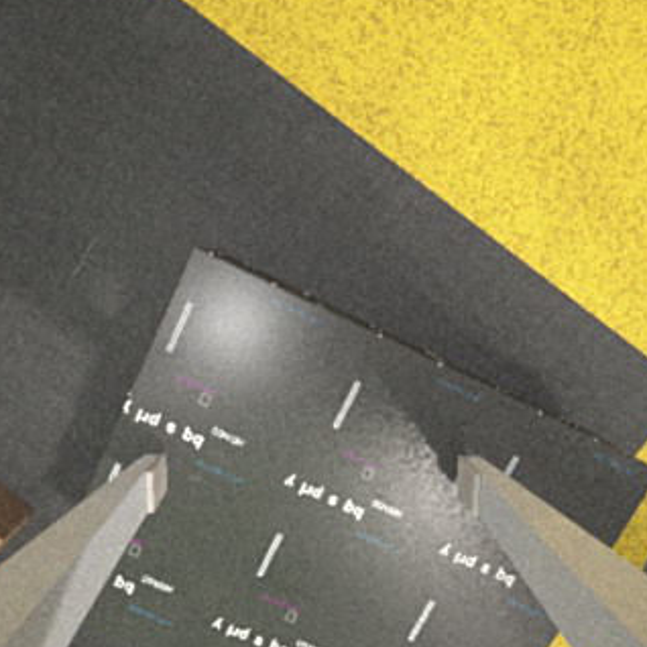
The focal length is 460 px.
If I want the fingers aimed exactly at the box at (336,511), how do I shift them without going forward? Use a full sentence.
Centering the claw on the box at (336,511) means moving it 0.3 in right and 0.6 in down.
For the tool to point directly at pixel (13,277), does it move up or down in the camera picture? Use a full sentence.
In this camera frame, the fingers aim at pixel (13,277) once they move up.
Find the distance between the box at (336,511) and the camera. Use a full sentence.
The box at (336,511) is at a depth of 6.2 in.
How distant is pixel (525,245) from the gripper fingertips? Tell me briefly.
Distance from the fingertips to pixel (525,245): 5.2 in.
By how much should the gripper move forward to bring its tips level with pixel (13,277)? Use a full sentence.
The remaining forward travel before the fingers are even with pixel (13,277) is 2.2 in.
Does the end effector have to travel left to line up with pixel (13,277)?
Yes.
